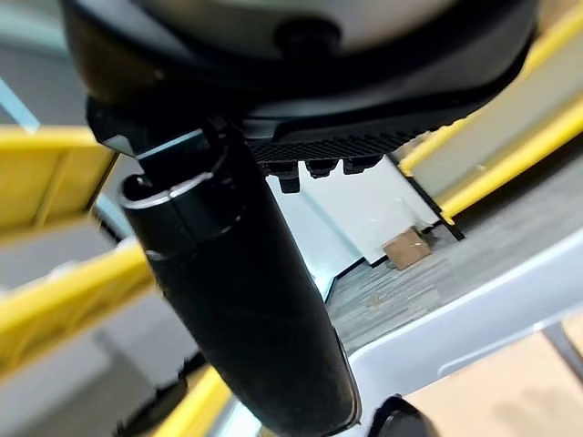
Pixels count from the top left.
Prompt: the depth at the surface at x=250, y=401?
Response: 3.3 in

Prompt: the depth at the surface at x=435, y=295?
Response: 52.6 in

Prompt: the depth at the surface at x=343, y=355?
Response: 3.7 in

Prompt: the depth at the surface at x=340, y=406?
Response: 3.6 in

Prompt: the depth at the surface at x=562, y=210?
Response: 45.1 in

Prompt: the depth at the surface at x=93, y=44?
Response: 1.7 in

